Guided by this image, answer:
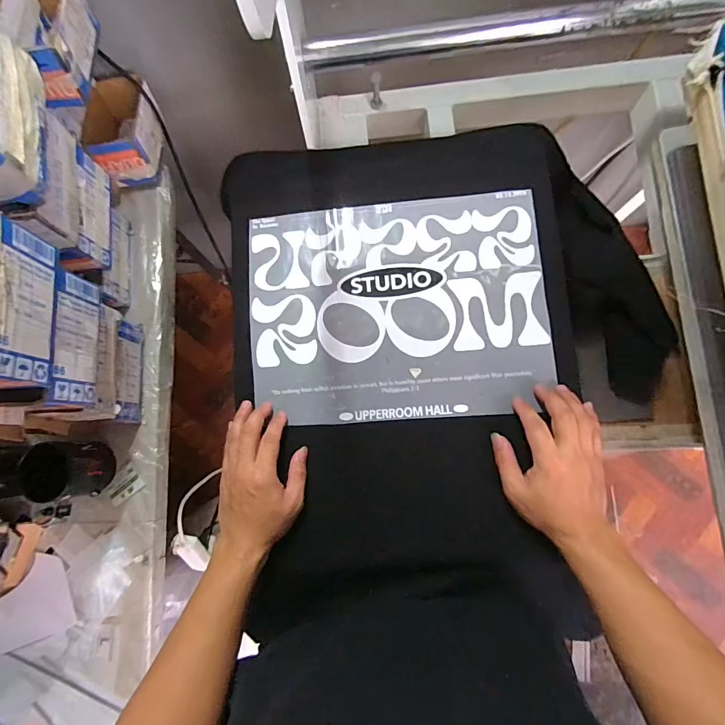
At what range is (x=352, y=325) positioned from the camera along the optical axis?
496 mm

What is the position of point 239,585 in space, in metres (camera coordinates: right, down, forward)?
(-0.125, 0.226, 0.390)

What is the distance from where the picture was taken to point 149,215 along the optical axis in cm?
67.0

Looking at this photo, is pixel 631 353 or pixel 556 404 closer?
pixel 556 404

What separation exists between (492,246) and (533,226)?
0.178 feet

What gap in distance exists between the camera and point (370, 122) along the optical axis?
692 mm

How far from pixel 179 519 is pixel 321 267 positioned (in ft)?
1.663

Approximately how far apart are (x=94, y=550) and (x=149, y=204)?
1.882ft

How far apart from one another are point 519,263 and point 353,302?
0.205m

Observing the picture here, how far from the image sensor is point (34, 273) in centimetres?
36.8

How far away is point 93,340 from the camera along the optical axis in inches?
17.89

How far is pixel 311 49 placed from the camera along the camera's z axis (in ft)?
1.715

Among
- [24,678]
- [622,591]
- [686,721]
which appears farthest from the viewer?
[24,678]

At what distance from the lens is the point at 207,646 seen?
35.5cm

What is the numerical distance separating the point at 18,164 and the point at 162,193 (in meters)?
0.317

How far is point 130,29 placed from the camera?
653mm

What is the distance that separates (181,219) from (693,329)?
949 mm

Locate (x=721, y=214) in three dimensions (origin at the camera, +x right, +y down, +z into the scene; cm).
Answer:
(34.5, -14.1, 42.6)

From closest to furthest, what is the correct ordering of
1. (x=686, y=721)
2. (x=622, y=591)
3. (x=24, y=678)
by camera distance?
(x=686, y=721) → (x=622, y=591) → (x=24, y=678)

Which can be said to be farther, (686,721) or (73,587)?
(73,587)

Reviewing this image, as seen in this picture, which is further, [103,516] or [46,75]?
[103,516]

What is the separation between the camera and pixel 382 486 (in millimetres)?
501

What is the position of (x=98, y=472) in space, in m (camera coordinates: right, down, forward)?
(-0.410, 0.171, 0.586)
